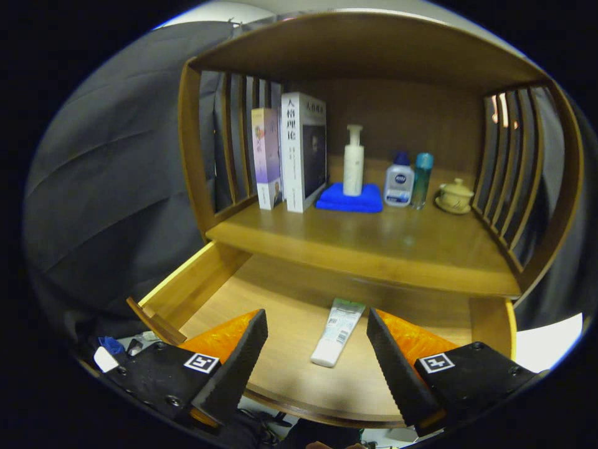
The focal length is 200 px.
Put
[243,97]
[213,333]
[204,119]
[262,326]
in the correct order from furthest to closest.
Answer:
[204,119] → [243,97] → [262,326] → [213,333]

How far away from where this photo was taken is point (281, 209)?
426 millimetres

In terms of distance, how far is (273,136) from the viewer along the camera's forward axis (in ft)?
1.213

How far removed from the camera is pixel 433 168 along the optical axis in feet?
1.340

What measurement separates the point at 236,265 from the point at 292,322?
19.0 cm

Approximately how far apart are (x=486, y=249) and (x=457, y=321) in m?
0.150

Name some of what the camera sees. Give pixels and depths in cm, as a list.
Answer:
- pump bottle (353, 160): 40.3 cm
- tube (337, 332): 24.4 cm
- countertop (367, 244): 28.9 cm
- drawer (211, 280): 35.1 cm
- lidded cup (455, 196): 33.6 cm
- blue cloth (348, 201): 39.7 cm

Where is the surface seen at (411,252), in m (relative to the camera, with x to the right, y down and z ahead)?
(0.160, 0.046, 0.258)

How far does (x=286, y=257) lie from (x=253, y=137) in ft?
0.886

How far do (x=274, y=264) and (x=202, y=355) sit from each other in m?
0.372

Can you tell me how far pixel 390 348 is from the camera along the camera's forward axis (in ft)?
0.268

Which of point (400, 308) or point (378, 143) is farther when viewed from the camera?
point (378, 143)

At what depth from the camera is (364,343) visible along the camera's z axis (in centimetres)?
24.2

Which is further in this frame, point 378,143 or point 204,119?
point 204,119

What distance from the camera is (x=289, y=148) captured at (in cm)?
35.0

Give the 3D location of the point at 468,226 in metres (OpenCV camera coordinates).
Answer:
(0.336, 0.001, 0.307)

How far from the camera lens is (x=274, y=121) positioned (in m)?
0.359

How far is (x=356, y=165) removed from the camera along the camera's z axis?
406mm
